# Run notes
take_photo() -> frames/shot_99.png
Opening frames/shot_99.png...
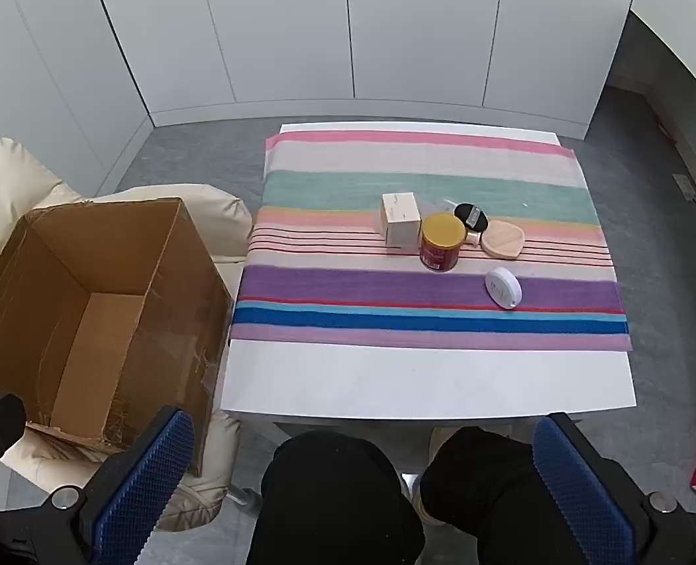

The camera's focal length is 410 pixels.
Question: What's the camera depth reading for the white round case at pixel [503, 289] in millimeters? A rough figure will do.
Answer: roughly 484 mm

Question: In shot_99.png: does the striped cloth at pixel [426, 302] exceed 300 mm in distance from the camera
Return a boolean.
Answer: true

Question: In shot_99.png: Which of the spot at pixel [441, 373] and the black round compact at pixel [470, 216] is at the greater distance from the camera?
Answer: the black round compact at pixel [470, 216]

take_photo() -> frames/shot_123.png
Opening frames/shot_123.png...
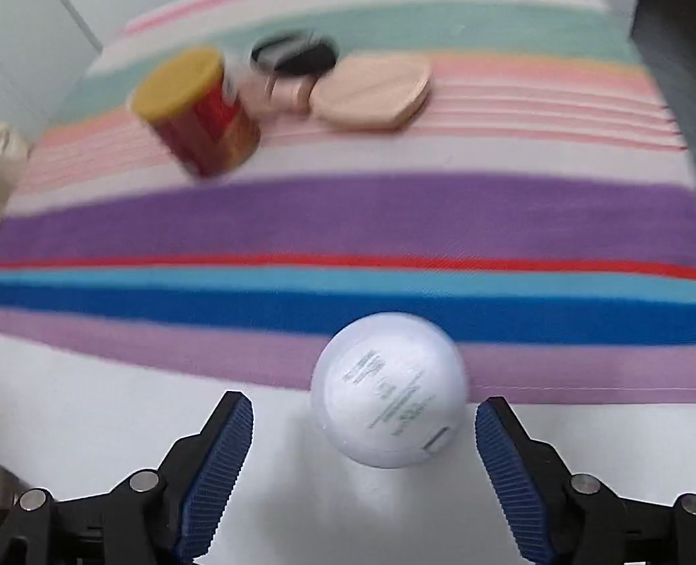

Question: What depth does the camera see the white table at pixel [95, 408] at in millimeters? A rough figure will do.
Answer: roughly 188 mm

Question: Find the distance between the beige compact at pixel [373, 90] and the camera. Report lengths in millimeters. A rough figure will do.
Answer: roughly 210 mm

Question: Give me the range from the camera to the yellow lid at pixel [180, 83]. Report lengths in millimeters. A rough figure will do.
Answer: roughly 185 mm

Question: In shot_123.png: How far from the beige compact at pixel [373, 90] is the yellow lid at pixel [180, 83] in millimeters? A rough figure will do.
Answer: roughly 106 mm

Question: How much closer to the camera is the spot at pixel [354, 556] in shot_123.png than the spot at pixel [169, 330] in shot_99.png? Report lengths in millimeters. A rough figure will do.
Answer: 269 mm

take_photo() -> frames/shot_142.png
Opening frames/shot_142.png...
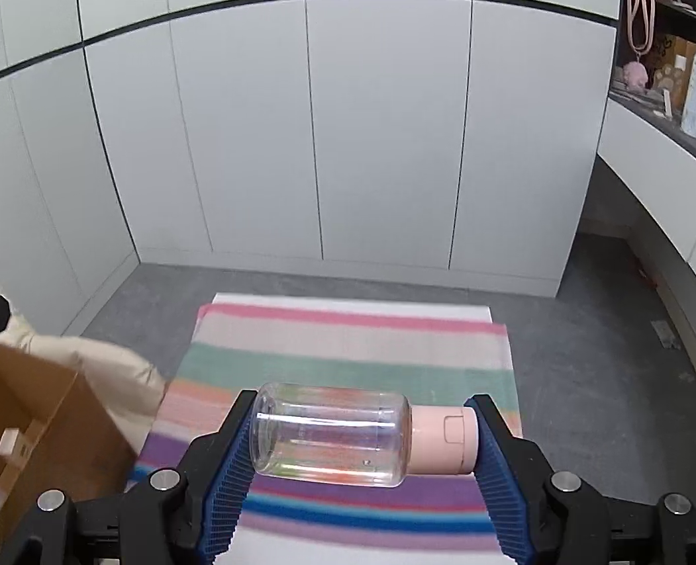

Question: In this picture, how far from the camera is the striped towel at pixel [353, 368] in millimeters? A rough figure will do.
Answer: roughly 641 mm

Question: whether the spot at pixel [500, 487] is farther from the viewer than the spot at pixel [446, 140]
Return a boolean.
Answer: false

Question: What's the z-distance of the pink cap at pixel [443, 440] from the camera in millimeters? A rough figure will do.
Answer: roughly 98 mm

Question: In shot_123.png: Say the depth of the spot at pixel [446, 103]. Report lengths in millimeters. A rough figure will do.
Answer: roughly 215 mm

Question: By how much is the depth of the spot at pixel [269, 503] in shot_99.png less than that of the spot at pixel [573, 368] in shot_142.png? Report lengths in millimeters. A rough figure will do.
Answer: 806 mm

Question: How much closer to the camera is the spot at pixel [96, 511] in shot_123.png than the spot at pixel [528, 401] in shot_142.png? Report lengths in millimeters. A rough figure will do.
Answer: 1009 mm

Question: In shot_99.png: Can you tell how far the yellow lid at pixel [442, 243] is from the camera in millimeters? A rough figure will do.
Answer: roughly 499 mm

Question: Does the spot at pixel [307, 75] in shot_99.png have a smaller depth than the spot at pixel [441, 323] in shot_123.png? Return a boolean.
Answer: false

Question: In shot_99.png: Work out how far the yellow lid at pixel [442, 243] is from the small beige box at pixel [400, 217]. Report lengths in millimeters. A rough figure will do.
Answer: roughly 61 mm

